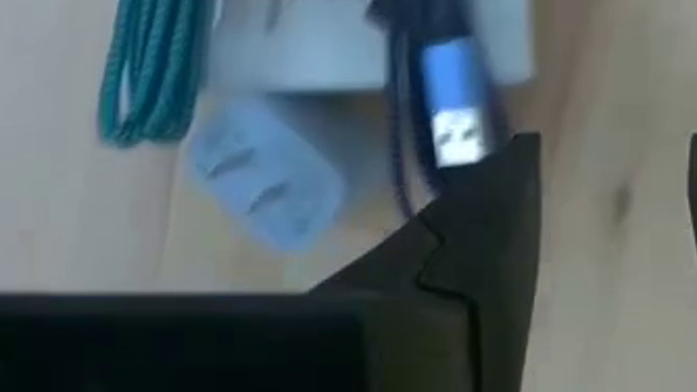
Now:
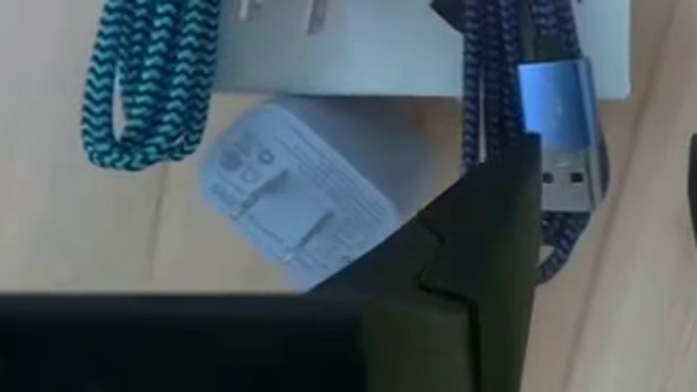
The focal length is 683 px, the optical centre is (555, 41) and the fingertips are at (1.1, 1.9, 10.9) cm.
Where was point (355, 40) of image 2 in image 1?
[306, 42]
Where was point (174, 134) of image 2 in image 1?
[164, 116]
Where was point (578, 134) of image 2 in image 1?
[472, 102]
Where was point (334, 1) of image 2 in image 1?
[286, 8]
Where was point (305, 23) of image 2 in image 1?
[262, 26]
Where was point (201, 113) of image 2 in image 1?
[188, 101]
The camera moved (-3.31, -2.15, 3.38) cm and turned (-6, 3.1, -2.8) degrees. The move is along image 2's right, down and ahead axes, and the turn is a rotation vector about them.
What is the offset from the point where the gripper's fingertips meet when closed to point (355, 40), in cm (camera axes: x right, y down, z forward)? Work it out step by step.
Match in image 1: (306, 42)
Lens distortion: small
With the camera's turn undone = (306, 42) rotated by (6, -3.1, 2.8) degrees = (264, -44)
Parallax in x = 264 - 355 = -91 px
Pixels from centre = 264 - 555 = -291 px
Depth = (focal length * move right - pixels from centre * move ahead) / parallax = (683 * (-3.31) - (-291) * 3.38) / (-91) = (-2260.73 - (-983.58)) / (-91) = -1277.15 / (-91) = 14.0 cm
Right of the camera = (x - centre x) * depth / focal length = (355 - 555) * 14.0 / 683 = -4.1 cm
Down from the camera = (y - centre y) * depth / focal length = (40 - 41) * 14.0 / 683 = 0.0 cm
From the fingertips = (right, down, depth) - fingertips = (-4.1, 0.0, 14.0) - (1.1, 1.9, 10.9) = (-5.2, -1.9, 3.1) cm
Between the fingers? no
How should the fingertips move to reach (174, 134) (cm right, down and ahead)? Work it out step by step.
Match in image 1: (164, 116)
Lens distortion: small
With the camera's turn undone = (164, 116) rotated by (6, -3.1, 2.8) degrees = (114, 25)
Parallax in y = 25 - 134 = -109 px
Pixels from centre = 25 - 41 = -16 px
Depth = (focal length * move down - pixels from centre * move ahead) / parallax = (683 * (-2.15) - (-16) * 3.38) / (-109) = (-1468.45 - (-54.08)) / (-109) = -1414.37 / (-109) = 13.0 cm
Right of the camera = (x - centre x) * depth / focal length = (174 - 555) * 13.0 / 683 = -7.3 cm
Down from the camera = (y - centre y) * depth / focal length = (134 - 41) * 13.0 / 683 = 1.8 cm
From the fingertips = (right, down, depth) - fingertips = (-7.3, 1.8, 13.0) - (1.1, 1.9, 10.9) = (-8.4, -0.1, 2.1) cm
Between the fingers? no
